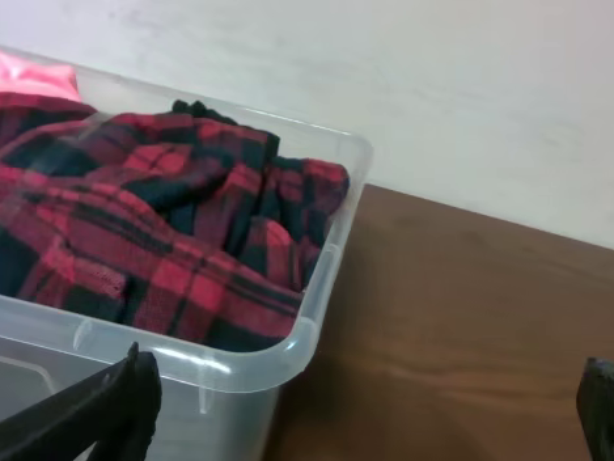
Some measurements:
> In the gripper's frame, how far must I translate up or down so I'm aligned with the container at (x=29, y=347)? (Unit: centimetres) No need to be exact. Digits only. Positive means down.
3
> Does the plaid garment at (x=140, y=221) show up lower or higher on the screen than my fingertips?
higher
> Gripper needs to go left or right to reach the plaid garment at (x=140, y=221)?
left
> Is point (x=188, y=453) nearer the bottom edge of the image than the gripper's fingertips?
yes
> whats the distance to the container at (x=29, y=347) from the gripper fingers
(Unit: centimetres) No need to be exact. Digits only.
13
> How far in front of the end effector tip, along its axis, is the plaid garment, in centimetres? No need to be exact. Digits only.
10
